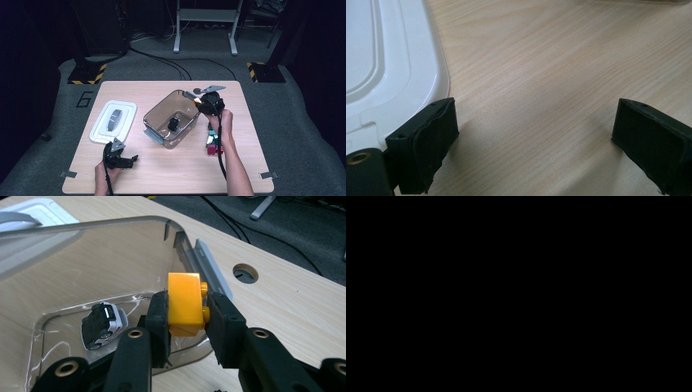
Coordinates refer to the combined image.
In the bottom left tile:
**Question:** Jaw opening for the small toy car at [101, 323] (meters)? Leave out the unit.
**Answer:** 0.045

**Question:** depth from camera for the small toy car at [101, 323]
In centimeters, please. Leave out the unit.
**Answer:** 21.1

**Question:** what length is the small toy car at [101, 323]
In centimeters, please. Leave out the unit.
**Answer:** 6.4

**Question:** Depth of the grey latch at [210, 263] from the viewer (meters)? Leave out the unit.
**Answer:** 0.183

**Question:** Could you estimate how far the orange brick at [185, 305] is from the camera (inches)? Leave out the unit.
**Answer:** 3.9

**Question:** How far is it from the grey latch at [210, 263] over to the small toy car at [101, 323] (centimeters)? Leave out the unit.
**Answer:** 14.3

